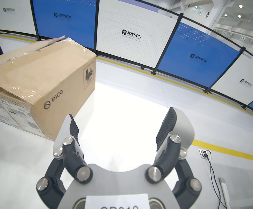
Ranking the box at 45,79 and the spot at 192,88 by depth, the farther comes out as the spot at 192,88.
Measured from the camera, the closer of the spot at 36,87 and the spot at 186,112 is the spot at 36,87.
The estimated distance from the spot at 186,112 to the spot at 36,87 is 1.8 m.
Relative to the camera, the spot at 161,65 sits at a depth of 2.2 m.
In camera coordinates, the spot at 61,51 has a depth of 0.3 m.
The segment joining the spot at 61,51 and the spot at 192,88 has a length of 2.7 m.
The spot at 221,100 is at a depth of 2.2 m.
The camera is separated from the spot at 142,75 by 2.0 m.
